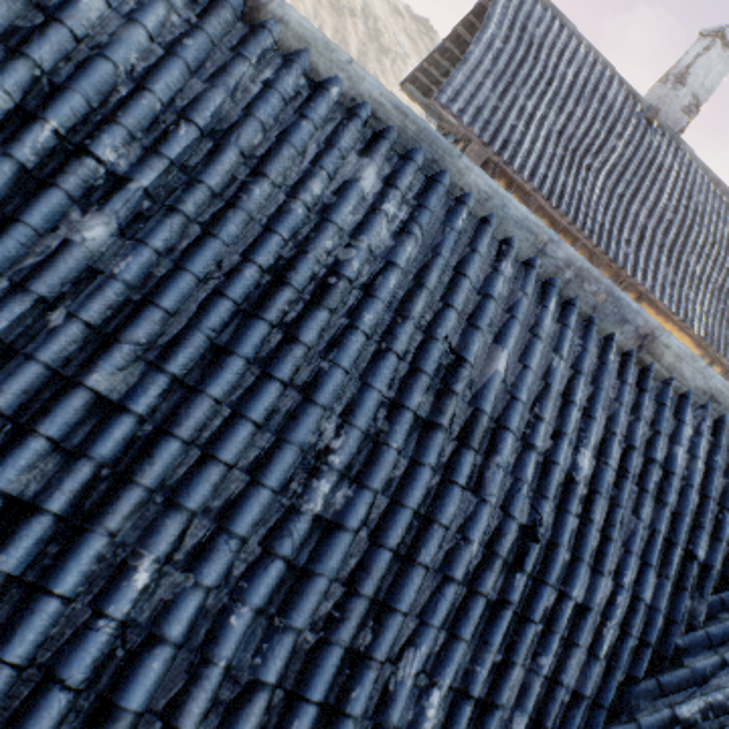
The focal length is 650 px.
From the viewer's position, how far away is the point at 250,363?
2943 mm

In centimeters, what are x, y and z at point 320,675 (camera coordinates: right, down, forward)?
(-15, 128, 289)

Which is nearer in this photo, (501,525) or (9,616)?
(9,616)

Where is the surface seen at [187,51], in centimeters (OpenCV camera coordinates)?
(-75, -138, 289)

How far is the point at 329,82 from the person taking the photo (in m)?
3.17

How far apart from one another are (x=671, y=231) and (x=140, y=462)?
12.7m

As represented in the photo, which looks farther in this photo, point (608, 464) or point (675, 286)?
point (675, 286)

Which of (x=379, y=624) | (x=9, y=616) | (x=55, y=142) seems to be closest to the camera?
(x=9, y=616)

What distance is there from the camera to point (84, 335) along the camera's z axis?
8.86ft

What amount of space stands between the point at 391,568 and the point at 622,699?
1.68m

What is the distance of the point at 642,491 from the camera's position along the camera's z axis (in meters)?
3.76

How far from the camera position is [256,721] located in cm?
276

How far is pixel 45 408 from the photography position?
8.62 ft

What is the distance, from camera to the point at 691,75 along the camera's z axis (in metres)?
12.6

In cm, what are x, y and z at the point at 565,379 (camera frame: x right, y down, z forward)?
(119, 8, 367)

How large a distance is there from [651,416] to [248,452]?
2519 mm

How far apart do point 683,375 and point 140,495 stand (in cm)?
325

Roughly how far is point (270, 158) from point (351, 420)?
49.4 inches

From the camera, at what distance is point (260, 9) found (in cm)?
305

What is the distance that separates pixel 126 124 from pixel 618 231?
11.0 metres

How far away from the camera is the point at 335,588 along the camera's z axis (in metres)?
3.00

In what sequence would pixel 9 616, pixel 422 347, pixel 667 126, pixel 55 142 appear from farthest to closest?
pixel 667 126
pixel 422 347
pixel 55 142
pixel 9 616

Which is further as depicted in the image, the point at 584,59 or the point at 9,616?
the point at 584,59
